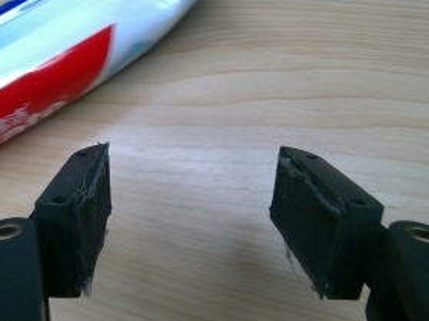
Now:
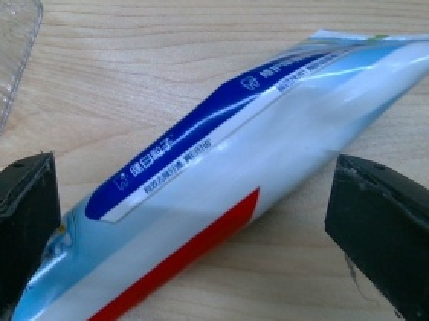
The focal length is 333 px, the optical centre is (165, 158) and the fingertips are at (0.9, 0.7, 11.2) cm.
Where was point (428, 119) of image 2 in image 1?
[264, 24]
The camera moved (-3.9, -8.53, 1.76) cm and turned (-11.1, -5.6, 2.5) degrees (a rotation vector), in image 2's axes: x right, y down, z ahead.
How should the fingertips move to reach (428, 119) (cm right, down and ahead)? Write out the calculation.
Same point in image 1: (264, 24)
Lens distortion: small
Corrected for the turn = (264, 24) rotated by (11.1, 5.6, -2.5) degrees = (306, -71)
Disparity in y = -71 − 119 = -190 px
Pixels from centre = -71 − 158 = -229 px
Depth = (focal length × move down − pixels from centre × move ahead) ÷ disparity = (333 × (-8.53) − (-229) × 1.76) ÷ (-190) = (-2840.49 − (-403.04)) ÷ (-190) = -2437.45 ÷ (-190) = 12.8 cm
Right of the camera = (x − centre x) × depth ÷ focal length = (428 − 165) × 12.8 ÷ 333 = 10.1 cm
Down from the camera = (y − centre y) × depth ÷ focal length = (119 − 158) × 12.8 ÷ 333 = -1.5 cm
Offset = (right, down, depth) − fingertips = (10.1, -1.5, 12.8) − (0.9, 0.7, 11.2) = (9.2, -2.2, 1.6) cm
Between the fingers? no
